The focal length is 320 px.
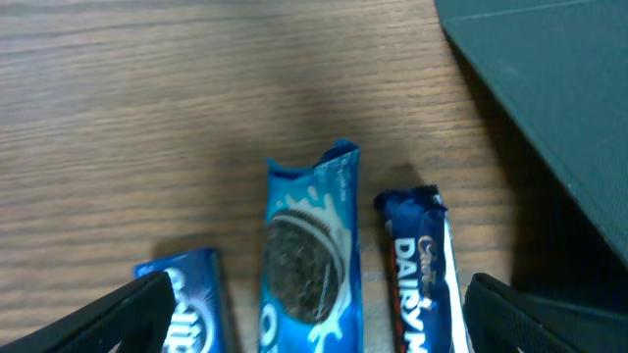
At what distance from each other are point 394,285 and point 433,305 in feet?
0.061

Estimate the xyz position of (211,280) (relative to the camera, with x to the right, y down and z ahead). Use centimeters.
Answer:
(-5.1, 5.0, 15.3)

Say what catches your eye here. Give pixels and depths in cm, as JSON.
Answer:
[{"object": "Dairy Milk bar", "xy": [422, 275], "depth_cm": 14.5}, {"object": "Oreo packet", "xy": [309, 265], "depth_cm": 13.2}]

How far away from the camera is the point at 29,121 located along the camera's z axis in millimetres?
199

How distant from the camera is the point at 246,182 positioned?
185 mm

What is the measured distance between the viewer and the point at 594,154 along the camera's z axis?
12.7cm

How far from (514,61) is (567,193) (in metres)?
0.089

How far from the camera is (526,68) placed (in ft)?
0.550

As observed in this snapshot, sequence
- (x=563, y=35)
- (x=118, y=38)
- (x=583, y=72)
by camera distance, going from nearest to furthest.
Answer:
(x=583, y=72) < (x=563, y=35) < (x=118, y=38)

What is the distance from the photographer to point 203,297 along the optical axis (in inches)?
5.89

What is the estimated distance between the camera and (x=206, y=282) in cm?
15.2

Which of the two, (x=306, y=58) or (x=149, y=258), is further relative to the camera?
(x=306, y=58)

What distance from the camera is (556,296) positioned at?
0.150m

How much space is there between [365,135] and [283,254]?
0.089 m

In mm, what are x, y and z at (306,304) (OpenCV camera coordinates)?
(-4, 52, 129)

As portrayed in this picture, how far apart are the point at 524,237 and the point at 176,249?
192mm

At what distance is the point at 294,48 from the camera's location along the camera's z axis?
204 mm

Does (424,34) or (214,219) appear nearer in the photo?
(214,219)
